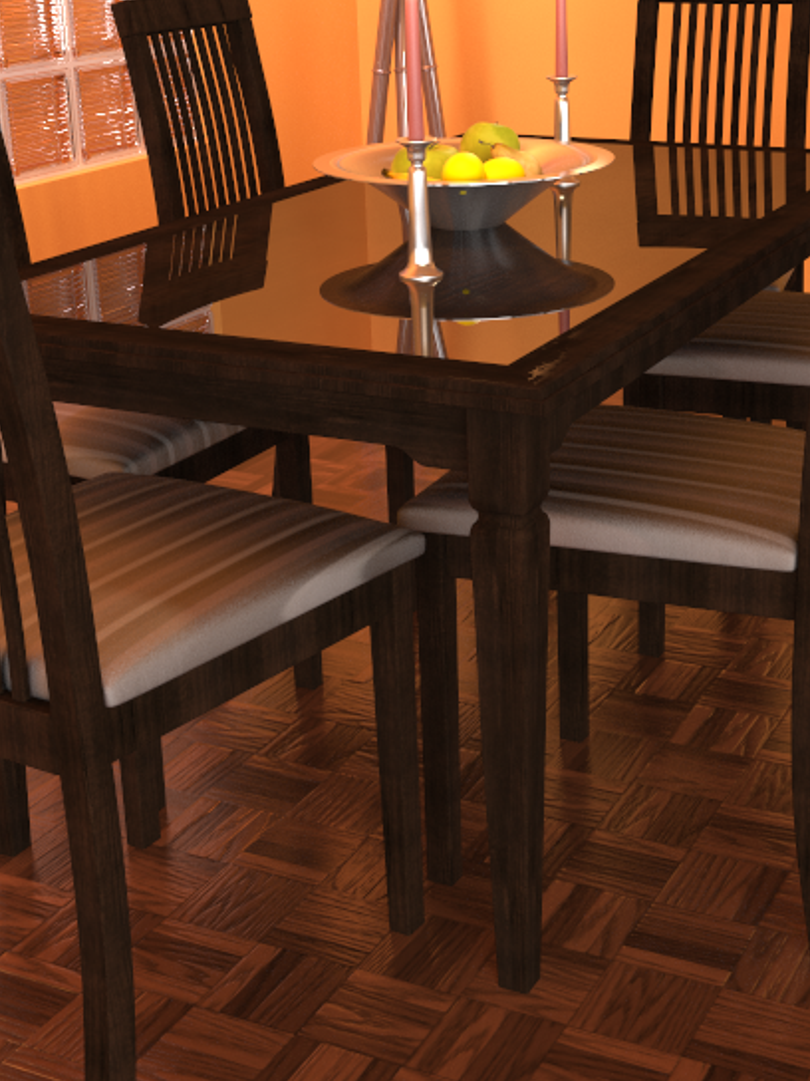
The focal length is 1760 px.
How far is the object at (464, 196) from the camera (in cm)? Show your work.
Edges: (315, 164), (613, 160)
Physical size ≈ 33.5 cm
Apparent size = √((613 - 315)² + (164 - 160)²) = 298 px
Depth = focal length × physical size / apparent size = 1760 × 33.5 / 298 = 197.9 cm
